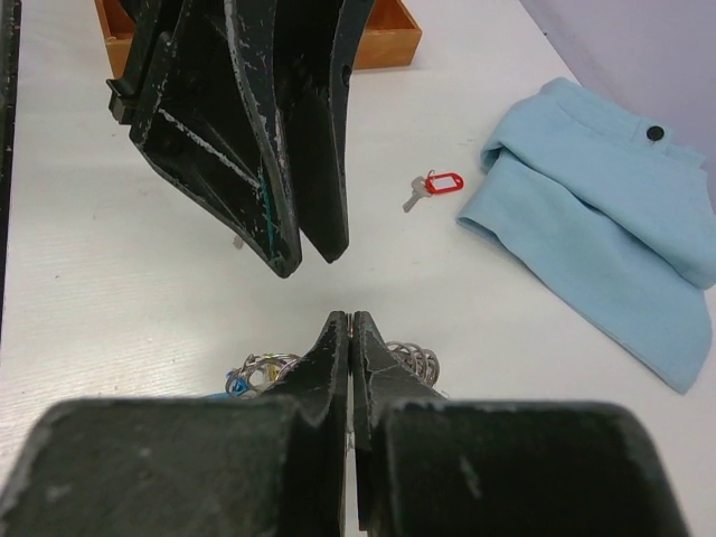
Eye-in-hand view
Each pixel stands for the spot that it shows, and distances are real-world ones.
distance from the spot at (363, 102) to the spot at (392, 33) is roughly three inches
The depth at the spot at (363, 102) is twenty inches.
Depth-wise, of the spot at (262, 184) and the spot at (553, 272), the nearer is the spot at (262, 184).
